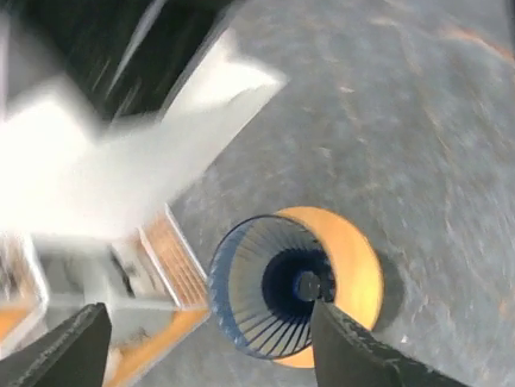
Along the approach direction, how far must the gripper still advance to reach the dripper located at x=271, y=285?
15.1 centimeters.

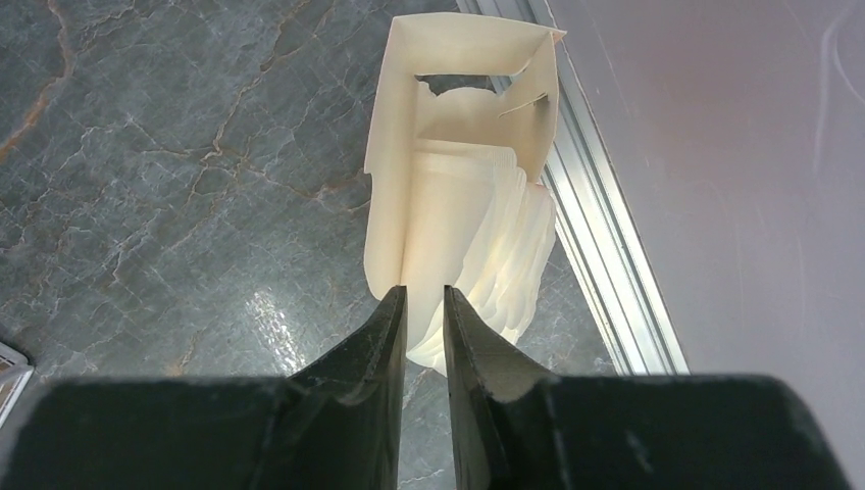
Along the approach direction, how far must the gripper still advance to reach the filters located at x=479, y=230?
4.3 centimeters.

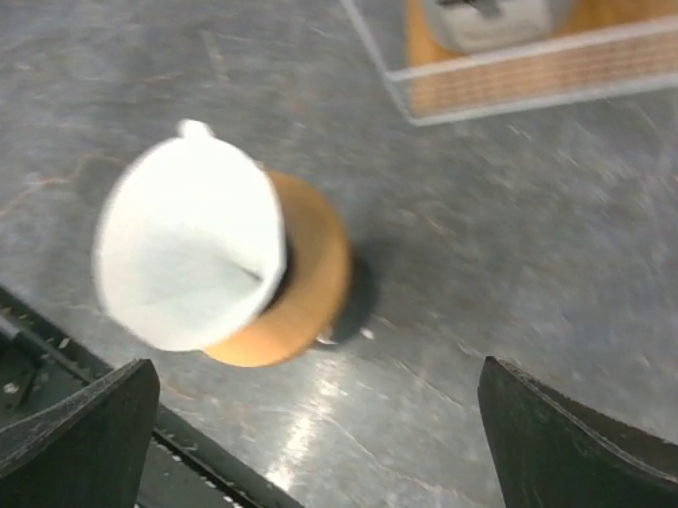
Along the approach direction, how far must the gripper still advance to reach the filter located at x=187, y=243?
15.8 centimeters.

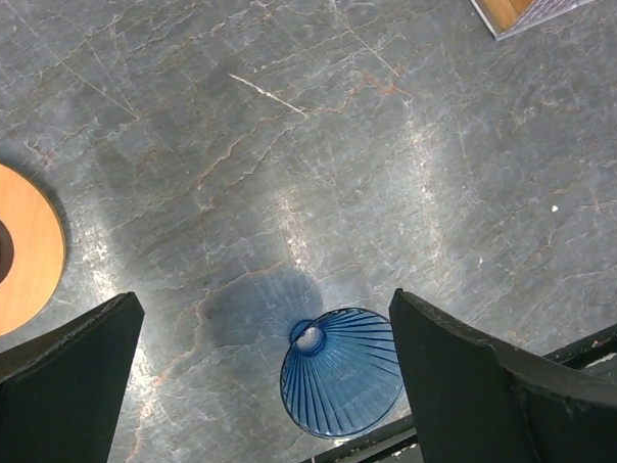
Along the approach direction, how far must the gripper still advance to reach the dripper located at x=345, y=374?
6.3 centimeters.

